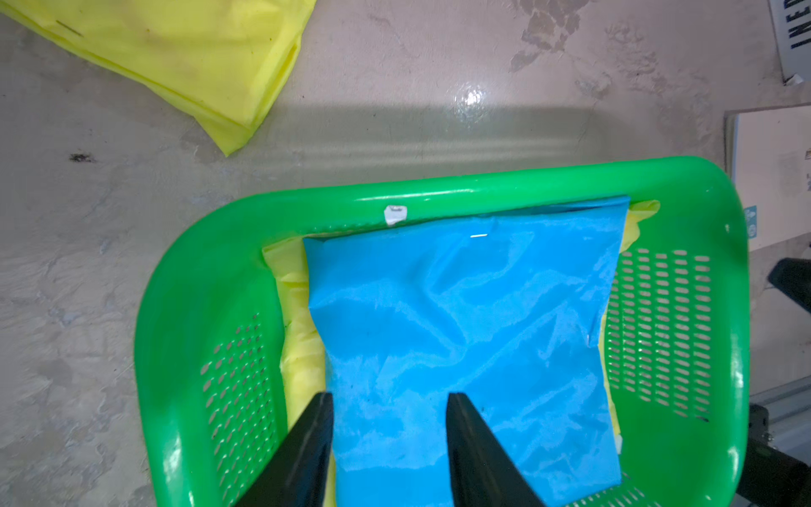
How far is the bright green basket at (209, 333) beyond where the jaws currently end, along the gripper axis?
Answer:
4 centimetres.
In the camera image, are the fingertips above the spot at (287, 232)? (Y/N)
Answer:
N.
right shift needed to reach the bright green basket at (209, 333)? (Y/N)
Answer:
N.
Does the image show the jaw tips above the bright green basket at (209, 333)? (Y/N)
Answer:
N.
